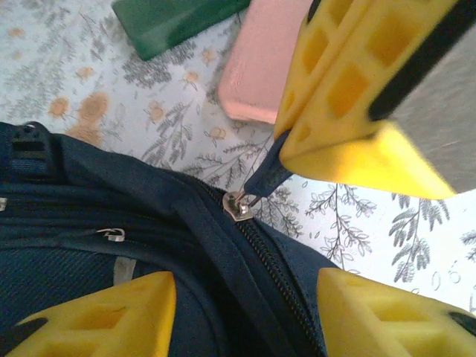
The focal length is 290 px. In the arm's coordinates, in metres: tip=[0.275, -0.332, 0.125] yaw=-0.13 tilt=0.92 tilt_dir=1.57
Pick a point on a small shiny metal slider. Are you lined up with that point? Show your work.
Small shiny metal slider: pixel (239, 204)
Where the gripper would land if it went straight down: (249, 286)
Error right in the picture: about -0.003 m
Error up in the picture: about 0.029 m
Picture right, in the arm's axes = (cos(yaw), sin(yaw)) = (cos(-0.13), sin(-0.13)) = (0.992, -0.130)
Picture up, in the arm's axes = (-sin(yaw), cos(yaw)) = (0.130, 0.992)
Move = error right * picture right + error up * picture up = -0.003 * (0.992, -0.130) + 0.029 * (0.130, 0.992) = (0.001, 0.029) m
New position = tip + move = (0.275, -0.332) + (0.001, 0.029) = (0.276, -0.303) m
Length of the move = sqrt(0.001^2 + 0.029^2) = 0.029 m
Lined up (within 0.02 m)? 0.029 >= 0.02, so no
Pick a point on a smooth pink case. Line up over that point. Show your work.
Smooth pink case: pixel (260, 67)
Where the gripper would land if it went straight down: (249, 286)
Error right in the picture: about 0.003 m
Error up in the picture: about 0.162 m
Picture right, in the arm's axes = (cos(yaw), sin(yaw)) = (cos(-0.13), sin(-0.13)) = (0.992, -0.130)
Picture up, in the arm's axes = (-sin(yaw), cos(yaw)) = (0.130, 0.992)
Move = error right * picture right + error up * picture up = 0.003 * (0.992, -0.130) + 0.162 * (0.130, 0.992) = (0.024, 0.160) m
New position = tip + move = (0.275, -0.332) + (0.024, 0.160) = (0.299, -0.172) m
Length of the move = sqrt(0.024^2 + 0.160^2) = 0.162 m
Lined up to begin with (within 0.02 m)? 0.162 >= 0.02, so no
